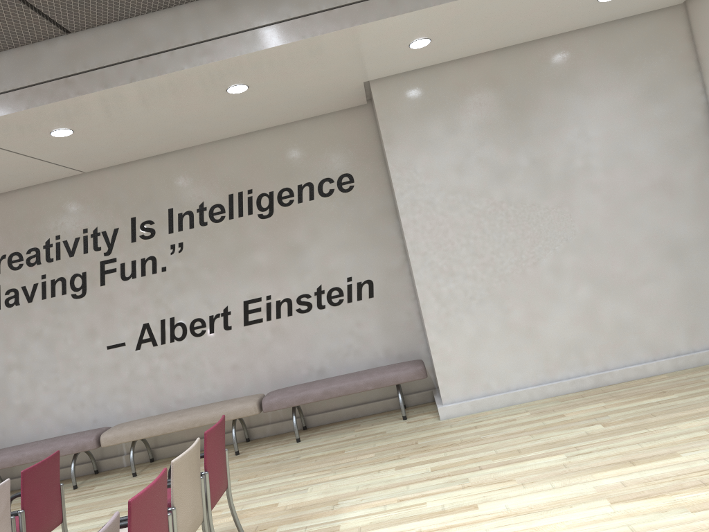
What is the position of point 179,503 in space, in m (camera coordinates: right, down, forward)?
(-0.96, 1.30, 3.37)

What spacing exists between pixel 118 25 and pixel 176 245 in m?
2.94

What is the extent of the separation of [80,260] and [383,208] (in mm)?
3662

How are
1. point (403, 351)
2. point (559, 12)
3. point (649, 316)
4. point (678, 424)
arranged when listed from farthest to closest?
point (403, 351) → point (649, 316) → point (559, 12) → point (678, 424)

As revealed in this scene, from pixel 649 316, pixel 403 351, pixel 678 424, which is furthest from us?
pixel 403 351

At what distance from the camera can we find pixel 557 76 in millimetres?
6139

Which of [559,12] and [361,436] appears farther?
[361,436]

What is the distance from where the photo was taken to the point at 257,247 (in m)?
7.21

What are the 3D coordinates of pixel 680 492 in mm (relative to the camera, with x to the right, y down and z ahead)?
(1893, 1307, 3560)

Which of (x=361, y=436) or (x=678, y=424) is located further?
(x=361, y=436)

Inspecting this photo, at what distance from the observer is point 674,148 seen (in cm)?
607

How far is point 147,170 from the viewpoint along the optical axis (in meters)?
7.28

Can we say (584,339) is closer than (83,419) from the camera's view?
Yes

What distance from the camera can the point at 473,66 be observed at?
6.19m

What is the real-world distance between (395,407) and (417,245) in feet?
6.62

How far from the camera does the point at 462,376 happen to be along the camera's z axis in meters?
6.23

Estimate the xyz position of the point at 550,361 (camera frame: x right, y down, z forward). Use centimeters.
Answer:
(197, 96, 617)

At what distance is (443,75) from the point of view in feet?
20.4

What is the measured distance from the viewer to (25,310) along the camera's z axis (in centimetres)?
739

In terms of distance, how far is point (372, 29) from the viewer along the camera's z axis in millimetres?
4871

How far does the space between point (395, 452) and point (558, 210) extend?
286 cm

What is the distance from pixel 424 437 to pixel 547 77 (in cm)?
374

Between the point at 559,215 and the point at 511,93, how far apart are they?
131 centimetres
